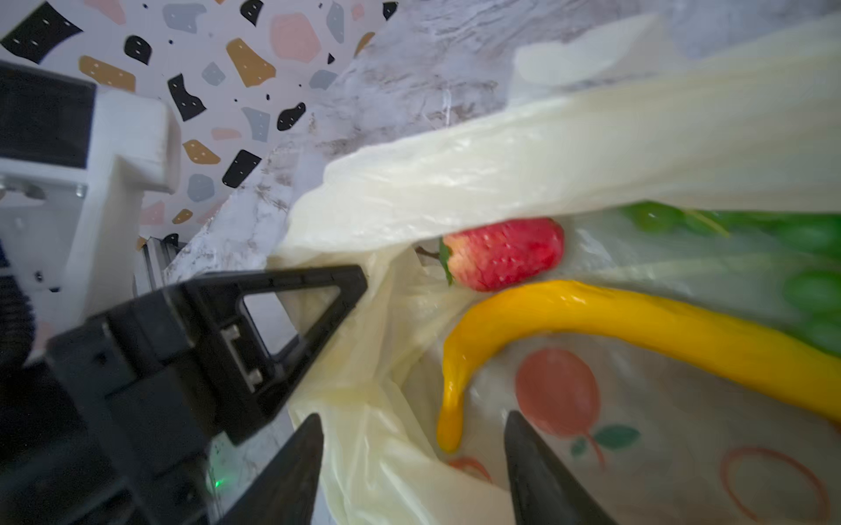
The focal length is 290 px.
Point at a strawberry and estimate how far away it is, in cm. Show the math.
Pixel: (500, 254)
Edges: (448, 268), (564, 241)
Size in the image = √((564 − 448)² + (268 − 241)²) = 119 px
True size ≈ 7.0 cm
Depth = focal length × true size / size in the image = 290 × 7.0 / 119 = 17.1 cm
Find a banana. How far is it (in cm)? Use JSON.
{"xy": [638, 327], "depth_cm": 14.2}
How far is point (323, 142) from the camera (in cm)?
33.0
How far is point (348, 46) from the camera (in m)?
0.414
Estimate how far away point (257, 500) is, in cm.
6.2
